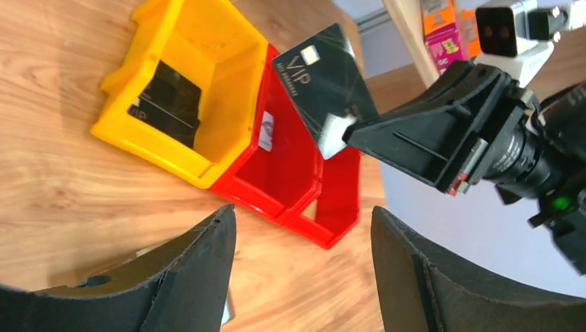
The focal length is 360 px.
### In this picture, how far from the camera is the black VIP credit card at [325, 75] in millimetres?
approx. 247 mm

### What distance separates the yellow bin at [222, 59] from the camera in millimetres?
approx. 437 mm

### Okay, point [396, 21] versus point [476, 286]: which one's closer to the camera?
point [476, 286]

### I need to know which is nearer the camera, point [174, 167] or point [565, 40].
point [174, 167]

